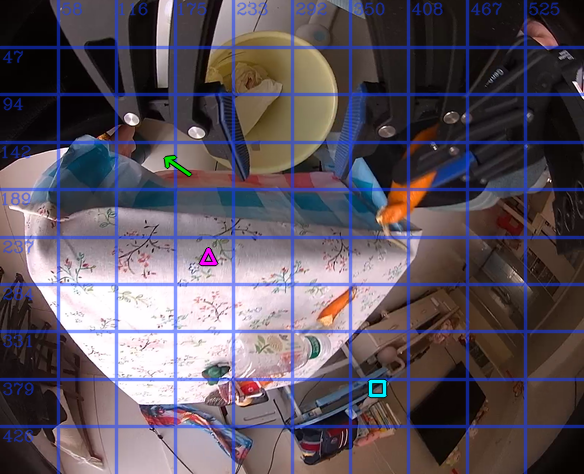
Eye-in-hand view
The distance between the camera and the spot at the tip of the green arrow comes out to 19 inches.
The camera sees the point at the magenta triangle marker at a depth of 7 inches.
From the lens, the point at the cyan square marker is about 40 inches away.
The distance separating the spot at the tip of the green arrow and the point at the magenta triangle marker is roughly 17 inches.
